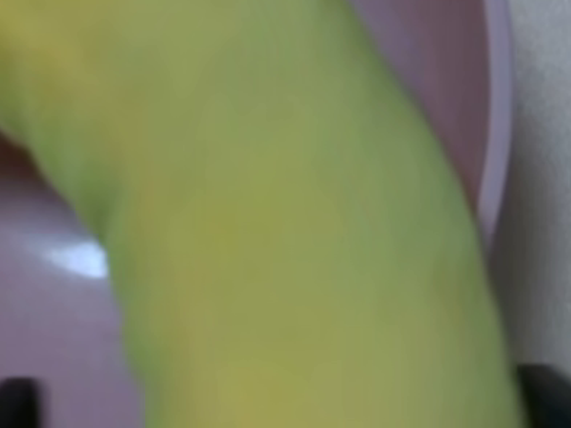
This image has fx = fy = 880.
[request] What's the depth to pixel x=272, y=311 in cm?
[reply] 9.8 centimetres
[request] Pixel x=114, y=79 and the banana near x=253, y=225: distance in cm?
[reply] 2.5 centimetres
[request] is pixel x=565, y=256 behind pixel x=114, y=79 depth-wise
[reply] yes
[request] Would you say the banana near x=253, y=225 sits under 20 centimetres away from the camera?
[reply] yes
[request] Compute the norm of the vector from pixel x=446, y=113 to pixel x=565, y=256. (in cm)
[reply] 7.6 centimetres
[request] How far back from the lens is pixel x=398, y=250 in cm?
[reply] 10.1 centimetres
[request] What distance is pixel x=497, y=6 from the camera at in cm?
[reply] 11.6 centimetres
